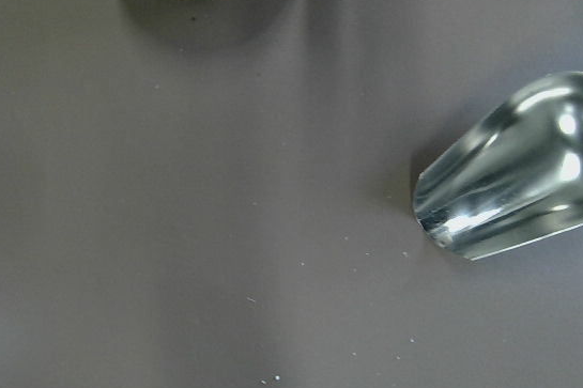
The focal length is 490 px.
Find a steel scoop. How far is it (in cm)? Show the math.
Pixel: (521, 182)
Edge pixels: (497, 108), (541, 239)
Span in pixels = sqrt((541 - 497)^2 + (239 - 108)^2) = 138 px
Physical span: about 9.4 cm
Depth = focal length * physical span / span in pixels = 490 * 9.4 / 138 = 33.4 cm
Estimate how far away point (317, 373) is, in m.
0.366
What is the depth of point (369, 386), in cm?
36.3
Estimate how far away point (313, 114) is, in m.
0.367
